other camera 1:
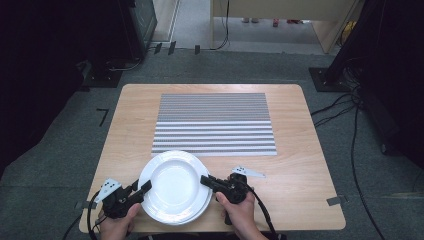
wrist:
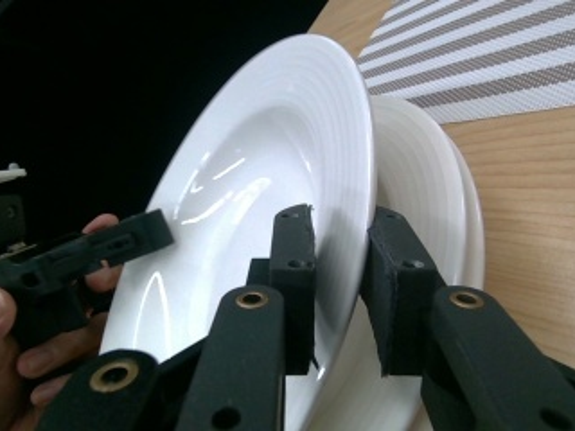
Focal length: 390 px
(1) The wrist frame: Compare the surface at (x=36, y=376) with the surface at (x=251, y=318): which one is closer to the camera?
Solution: The surface at (x=251, y=318).
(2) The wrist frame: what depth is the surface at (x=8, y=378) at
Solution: About 224 mm.
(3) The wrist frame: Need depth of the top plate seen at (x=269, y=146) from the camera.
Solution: About 207 mm.
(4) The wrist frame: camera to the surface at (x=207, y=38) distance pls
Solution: About 1081 mm.
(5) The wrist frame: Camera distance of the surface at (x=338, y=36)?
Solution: About 410 mm.
